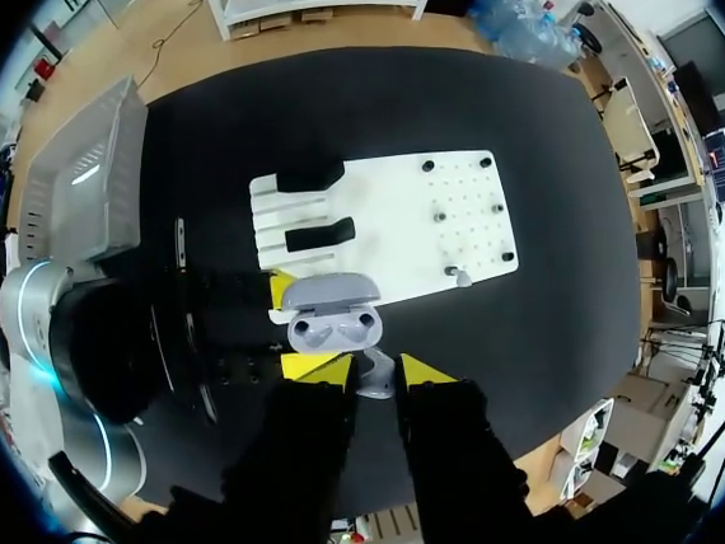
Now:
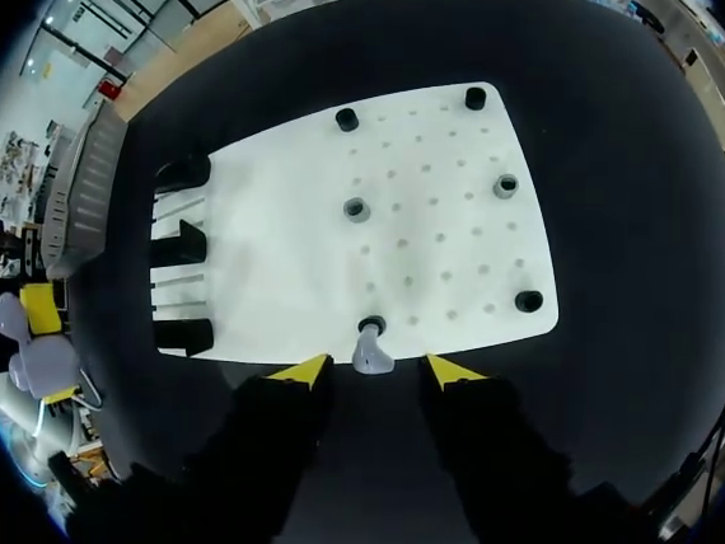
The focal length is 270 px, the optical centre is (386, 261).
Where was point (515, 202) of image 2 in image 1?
[500, 215]
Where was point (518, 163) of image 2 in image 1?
[501, 196]
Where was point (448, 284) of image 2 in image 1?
[476, 250]
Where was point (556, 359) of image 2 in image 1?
[519, 283]
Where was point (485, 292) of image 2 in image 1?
[490, 254]
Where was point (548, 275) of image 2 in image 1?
[513, 246]
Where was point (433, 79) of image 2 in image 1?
[461, 143]
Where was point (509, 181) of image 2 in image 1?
[500, 206]
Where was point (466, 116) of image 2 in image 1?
[479, 170]
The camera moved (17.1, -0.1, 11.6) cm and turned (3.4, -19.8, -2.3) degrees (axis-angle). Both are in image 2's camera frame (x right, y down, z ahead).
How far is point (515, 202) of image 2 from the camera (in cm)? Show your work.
In image 1: (500, 215)
Lens distortion: too large to triangulate
Depth ≈ 13.2 cm
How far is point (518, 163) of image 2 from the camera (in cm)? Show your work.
In image 1: (501, 196)
Lens distortion: too large to triangulate
Depth ≈ 13.4 cm
